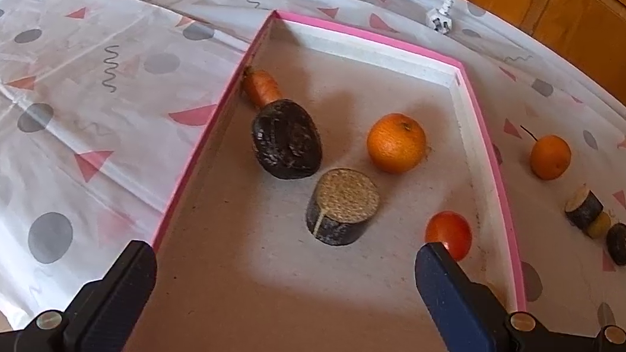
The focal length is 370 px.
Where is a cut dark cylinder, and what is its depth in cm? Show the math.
Position in the image: (343, 213)
Opposite edges: (328, 245), (357, 170)
Apparent size = √((357 - 328)² + (245 - 170)²) = 80 px
True size ≈ 4.2 cm
Depth = focal length · true size / apparent size = 370 · 4.2 / 80 = 19.4 cm
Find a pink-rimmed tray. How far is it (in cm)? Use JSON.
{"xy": [298, 313], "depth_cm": 16.3}
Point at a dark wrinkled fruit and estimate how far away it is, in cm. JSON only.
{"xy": [286, 138], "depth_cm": 20.4}
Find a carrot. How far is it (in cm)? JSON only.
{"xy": [261, 85], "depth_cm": 24.9}
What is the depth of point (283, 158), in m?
0.201
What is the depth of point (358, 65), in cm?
32.2
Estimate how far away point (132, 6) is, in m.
0.349
